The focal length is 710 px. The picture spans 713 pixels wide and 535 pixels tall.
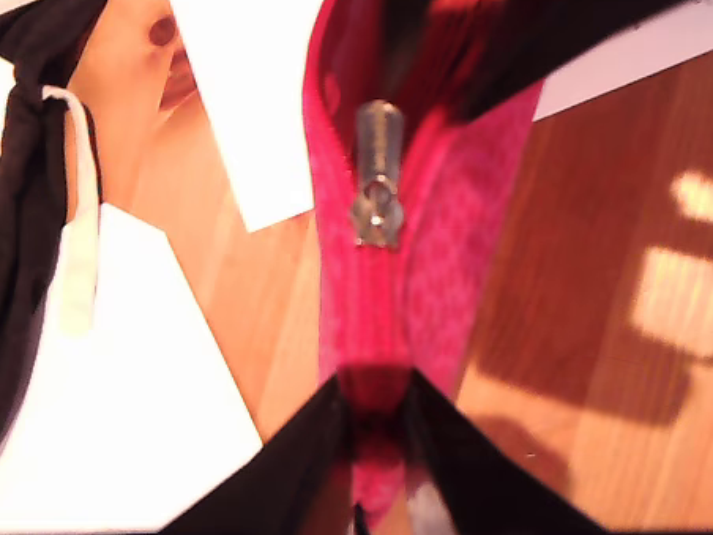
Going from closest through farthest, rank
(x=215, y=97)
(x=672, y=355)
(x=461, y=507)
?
(x=461, y=507) → (x=672, y=355) → (x=215, y=97)

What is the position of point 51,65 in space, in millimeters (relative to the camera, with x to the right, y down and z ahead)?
(-153, -101, 354)

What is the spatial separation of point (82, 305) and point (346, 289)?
0.896ft

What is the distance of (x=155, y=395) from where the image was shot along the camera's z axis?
1.158 ft

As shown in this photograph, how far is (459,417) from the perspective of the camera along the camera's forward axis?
110 millimetres

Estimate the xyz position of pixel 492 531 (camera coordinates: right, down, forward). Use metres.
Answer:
(0.015, 0.028, 0.079)

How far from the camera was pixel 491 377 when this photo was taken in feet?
1.041

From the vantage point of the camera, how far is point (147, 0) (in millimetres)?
358

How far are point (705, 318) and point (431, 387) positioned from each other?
21.9 cm

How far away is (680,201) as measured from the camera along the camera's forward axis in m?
0.301

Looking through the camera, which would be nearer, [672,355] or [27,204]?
[672,355]

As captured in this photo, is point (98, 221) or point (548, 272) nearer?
point (548, 272)

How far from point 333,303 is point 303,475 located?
40mm

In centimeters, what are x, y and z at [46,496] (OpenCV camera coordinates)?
(-15.6, 11.5, 36.6)

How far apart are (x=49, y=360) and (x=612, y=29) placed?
333 millimetres

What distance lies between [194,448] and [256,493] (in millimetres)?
273

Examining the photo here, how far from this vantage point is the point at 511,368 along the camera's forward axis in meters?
0.315

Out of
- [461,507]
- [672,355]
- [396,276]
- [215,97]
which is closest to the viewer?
[461,507]

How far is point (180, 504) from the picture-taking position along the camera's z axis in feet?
1.145

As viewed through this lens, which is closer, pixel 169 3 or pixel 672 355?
pixel 672 355

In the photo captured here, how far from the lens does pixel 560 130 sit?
31.2 cm

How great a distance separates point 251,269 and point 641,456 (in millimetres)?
190

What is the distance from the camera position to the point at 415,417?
11.0 cm
